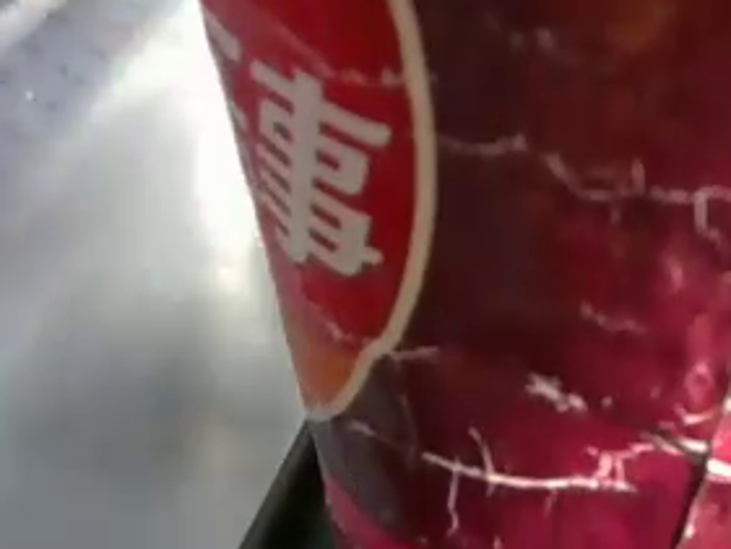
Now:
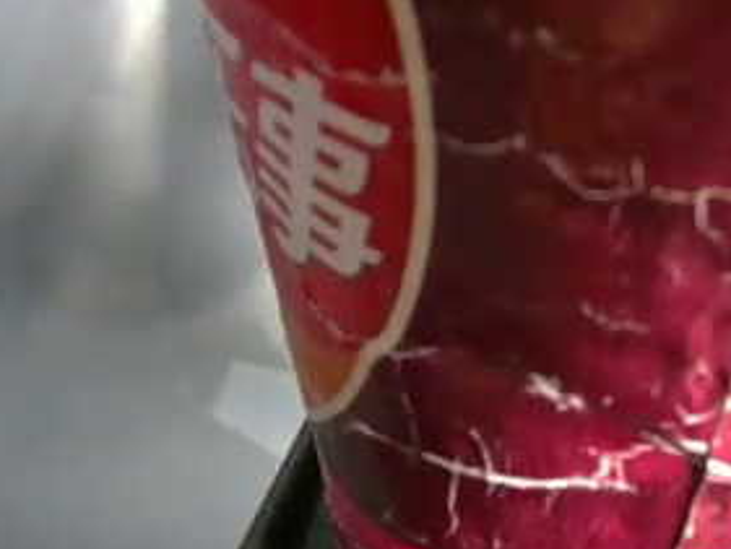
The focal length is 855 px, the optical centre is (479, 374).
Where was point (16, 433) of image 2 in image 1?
out of view
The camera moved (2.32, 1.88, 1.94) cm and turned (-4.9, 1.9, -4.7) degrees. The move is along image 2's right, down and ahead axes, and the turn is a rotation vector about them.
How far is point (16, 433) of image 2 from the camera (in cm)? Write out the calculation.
Match in image 1: out of view, so can't triangulate
Depth by eye ≈ 22.4 cm
